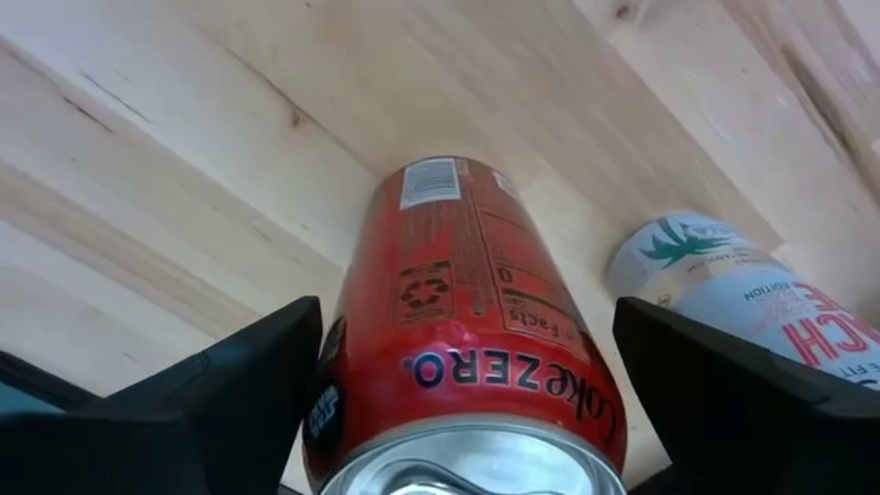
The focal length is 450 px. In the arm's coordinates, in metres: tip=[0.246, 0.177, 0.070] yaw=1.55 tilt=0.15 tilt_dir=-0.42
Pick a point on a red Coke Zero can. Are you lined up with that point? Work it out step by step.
Red Coke Zero can: pixel (468, 343)
Where the gripper would land: (480, 319)
Error right in the image ≈ -0.003 m
Error up in the image ≈ 0.017 m, ignoring height (the point only appears below the landing spot because of the viewpoint)
Image right, in the arm's axes = (cos(yaw), sin(yaw)) = (cos(1.55), sin(1.55)) = (0.021, 1.000)
Image up, in the arm's axes = (-sin(yaw), cos(yaw)) = (-1.000, 0.021)
Move = error right · image right + error up · image up = -0.003 · (0.021, 1.000) + 0.017 · (-1.000, 0.021) = (-0.017, -0.003) m
Target = tip + move = (0.246, 0.177) + (-0.017, -0.003) = (0.229, 0.174) m
Distance to move = √((-0.017)² + (-0.003)²) = 0.017 m
Lined up (within 0.02 m)? 0.017 < 0.02, so yes
